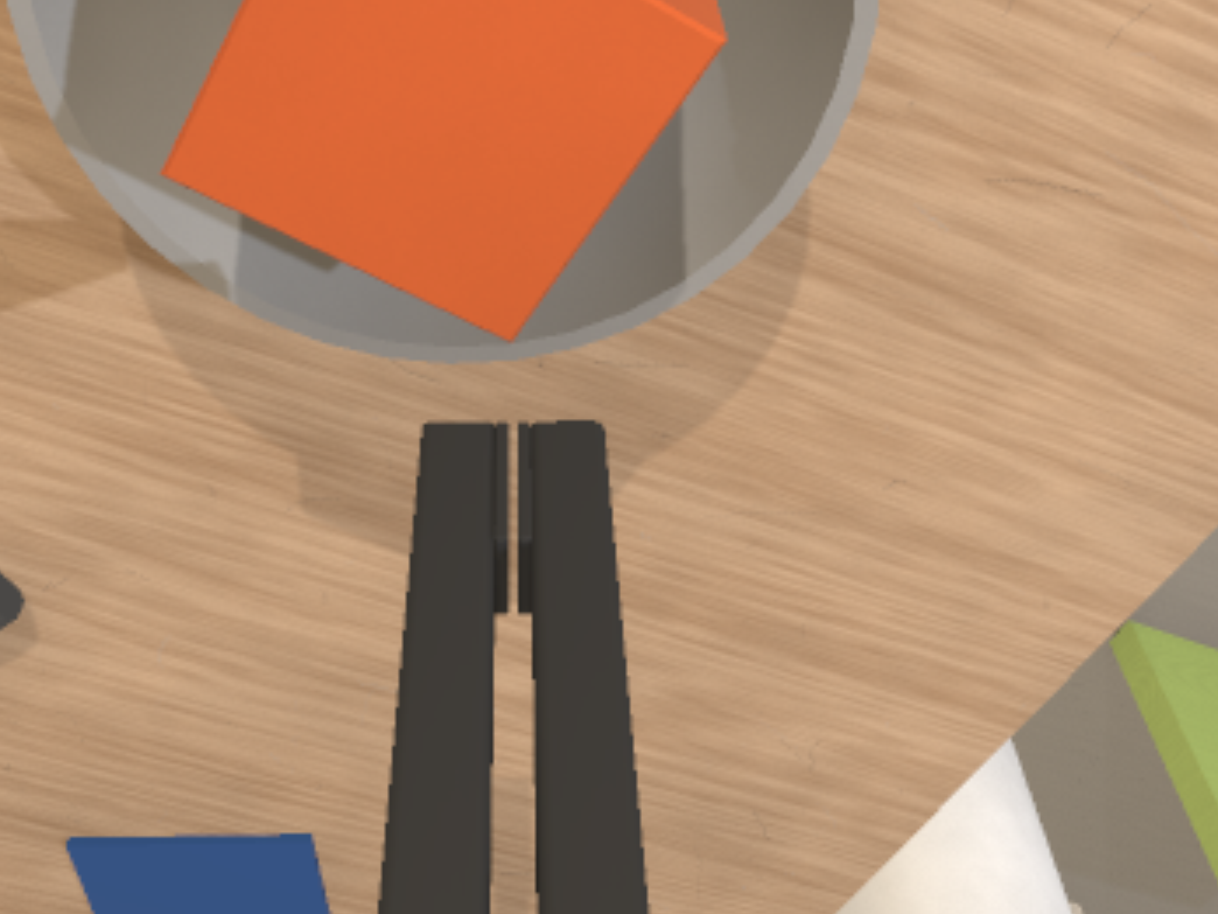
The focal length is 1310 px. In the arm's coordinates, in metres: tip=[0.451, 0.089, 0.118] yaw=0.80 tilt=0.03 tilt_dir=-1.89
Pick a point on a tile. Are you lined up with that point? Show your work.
Tile: at (211, 905)
Where the gripper would land: (519, 279)
Offset right in the image ≈ -0.076 m
Offset up in the image ≈ -0.215 m
Image right, in the arm's axes = (cos(yaw), sin(yaw)) = (cos(0.80), sin(0.80)) = (0.697, 0.717)
Image up, in the arm's axes = (-sin(yaw), cos(yaw)) = (-0.717, 0.697)
Move = offset right * image right + offset up * image up = -0.076 * (0.697, 0.717) + (-0.215) * (-0.717, 0.697) = (0.101, -0.204) m
Goal = tip + move = (0.451, 0.089) + (0.101, -0.204) = (0.552, -0.115) m
Distance to move = sqrt(0.101^2 + (-0.204)^2) = 0.228 m
Lined up (within 0.02 m)? 0.228 >= 0.02, so no
